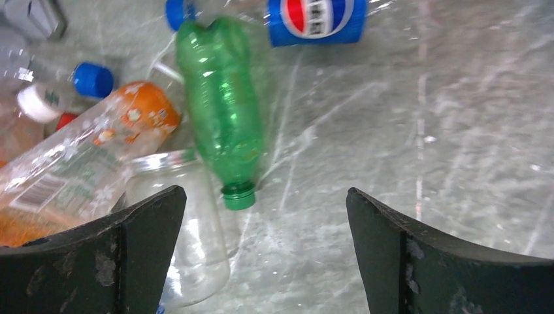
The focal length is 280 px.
<question>Along the horizontal axis, does the gripper sit right of the green bottle? True or false?</question>
<answer>True</answer>
<question>Assuming the gripper stays put, which way should the green cap @ (239, 195) be moved to align with it? Answer left or right.</question>
<answer>Right</answer>
<question>If the robot picked up the green cap @ (239, 195), which way would it have to carry it in the image to reach the green bottle, down or up?</question>
<answer>Up</answer>
